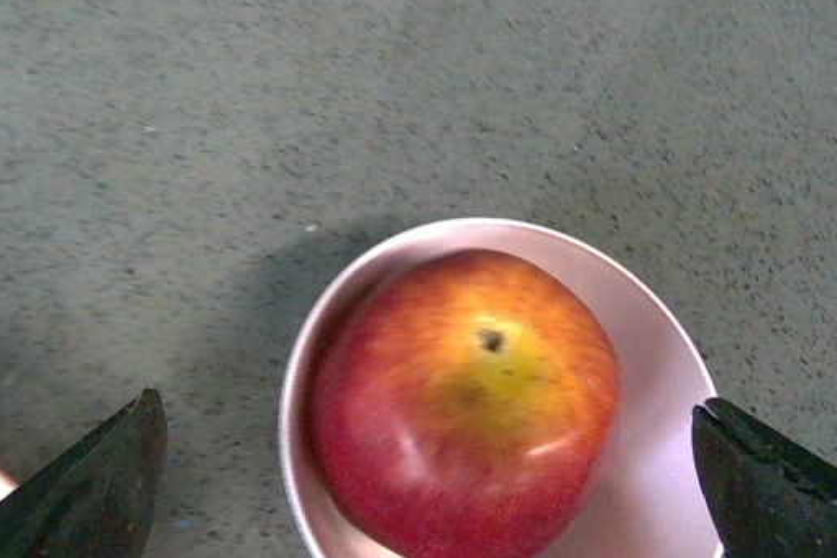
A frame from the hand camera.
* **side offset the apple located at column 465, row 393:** right: 0.5 in
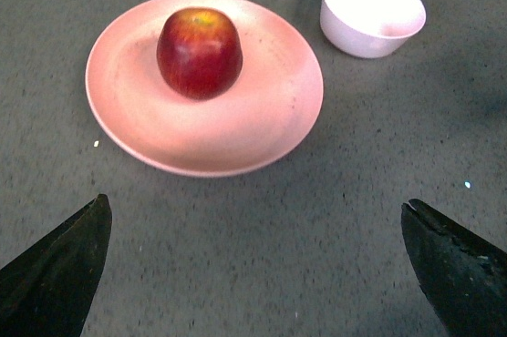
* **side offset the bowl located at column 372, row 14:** right: 7.2 in
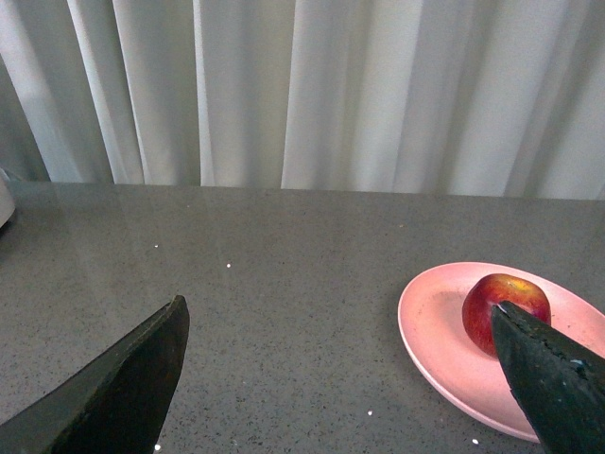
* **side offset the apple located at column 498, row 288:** right: 7.1 in
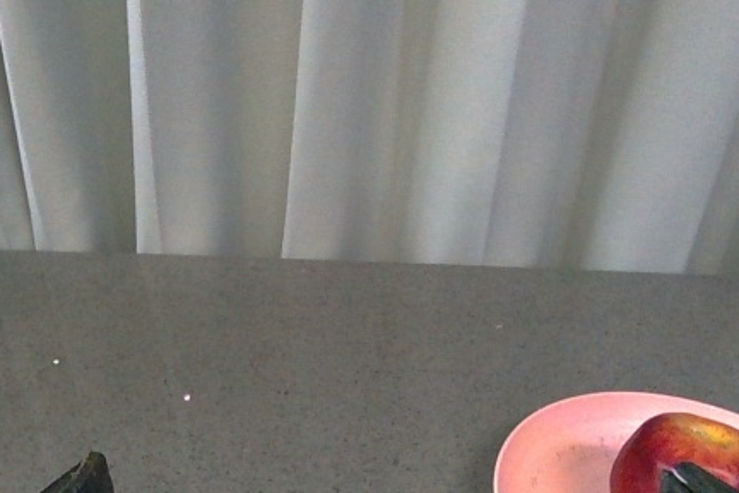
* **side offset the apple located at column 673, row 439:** right: 7.1 in
